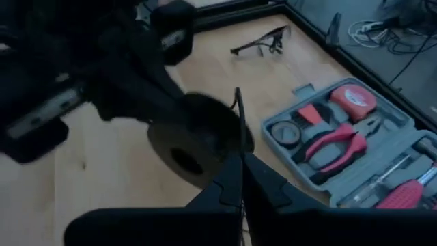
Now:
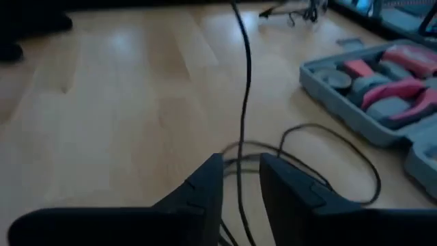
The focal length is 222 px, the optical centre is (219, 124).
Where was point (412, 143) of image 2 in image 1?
[331, 195]
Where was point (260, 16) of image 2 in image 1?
[231, 51]
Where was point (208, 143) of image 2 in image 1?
hidden
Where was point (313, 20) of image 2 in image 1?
[279, 52]
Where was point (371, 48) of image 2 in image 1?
[320, 91]
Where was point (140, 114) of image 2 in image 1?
[144, 183]
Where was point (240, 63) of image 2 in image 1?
hidden
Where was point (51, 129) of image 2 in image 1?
[84, 206]
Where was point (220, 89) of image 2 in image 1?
hidden
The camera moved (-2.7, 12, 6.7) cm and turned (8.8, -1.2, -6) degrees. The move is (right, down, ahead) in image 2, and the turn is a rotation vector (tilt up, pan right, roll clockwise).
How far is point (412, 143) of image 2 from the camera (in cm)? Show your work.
In image 1: (331, 195)
Lens distortion: small
With the camera's turn undone = (331, 195) rotated by (-8.8, 1.2, 6) degrees = (334, 249)
Disparity in y = 249 − 143 = 106 px
Pixels from centre = 249 − 124 = 125 px
Depth = (focal length × move down − pixels from centre × move ahead) / disparity = (222 × 12 − 125 × 6.7) / 106 = (2664 − 837.5) / 106 = 1826.5 / 106 = 17.2 cm
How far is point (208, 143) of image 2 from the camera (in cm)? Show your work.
In image 1: hidden, so can't triangulate
Depth by eye ≈ 19.1 cm
